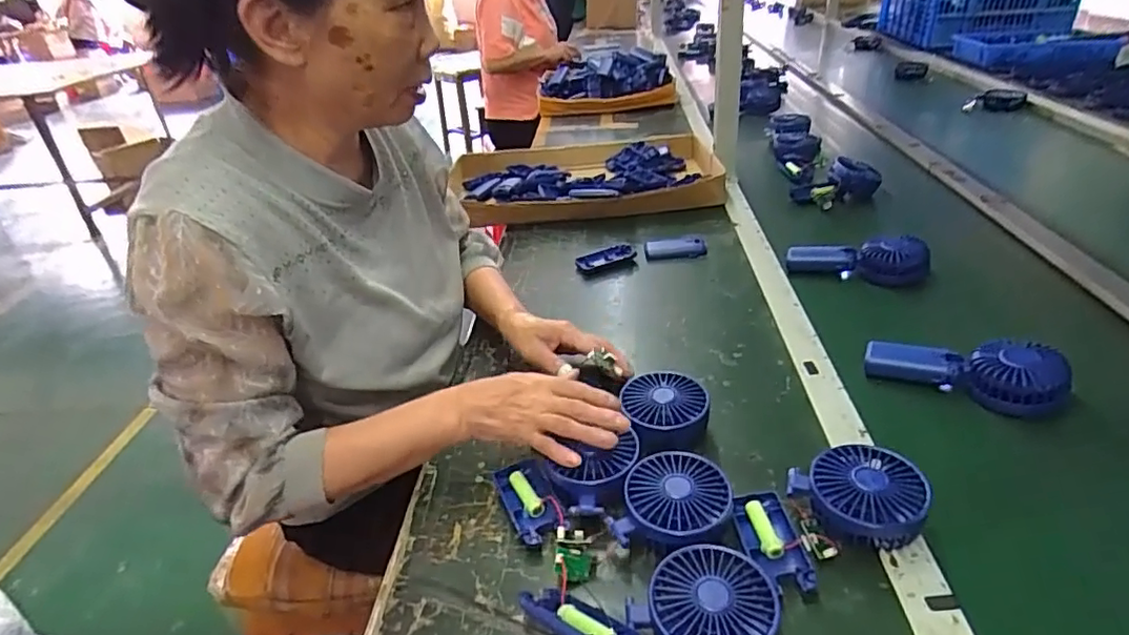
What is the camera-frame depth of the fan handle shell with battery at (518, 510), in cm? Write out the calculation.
Edges: (501, 468), (541, 547)
Real span parallel to the image plane ≈ 8.2 cm
Span in pixels = √((541 − 501)² + (547 − 468)²) = 89 px
Focal length ≈ 620 px
Distance = focal length × real span / span in pixels = 620 × 8.2 / 89 = 57.1 cm
